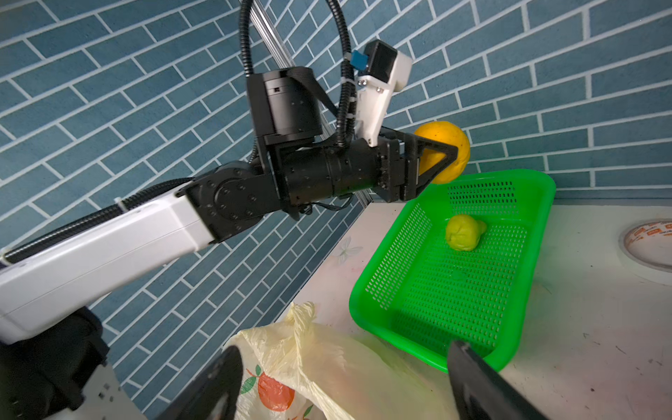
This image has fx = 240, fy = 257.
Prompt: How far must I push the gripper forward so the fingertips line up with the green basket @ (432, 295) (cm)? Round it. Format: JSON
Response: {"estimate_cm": 29}

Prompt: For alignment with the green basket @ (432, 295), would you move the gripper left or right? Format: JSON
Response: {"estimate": "right"}

